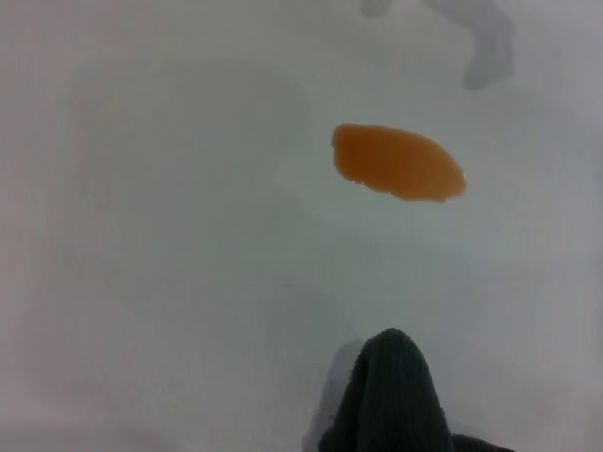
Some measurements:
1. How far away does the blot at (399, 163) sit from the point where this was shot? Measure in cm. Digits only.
27.3
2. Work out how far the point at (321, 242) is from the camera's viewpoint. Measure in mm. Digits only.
240
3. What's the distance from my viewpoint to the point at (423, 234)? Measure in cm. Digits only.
25.7
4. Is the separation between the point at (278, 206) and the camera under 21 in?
Yes
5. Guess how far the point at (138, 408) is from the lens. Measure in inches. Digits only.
7.5
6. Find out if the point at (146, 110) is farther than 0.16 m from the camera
Yes
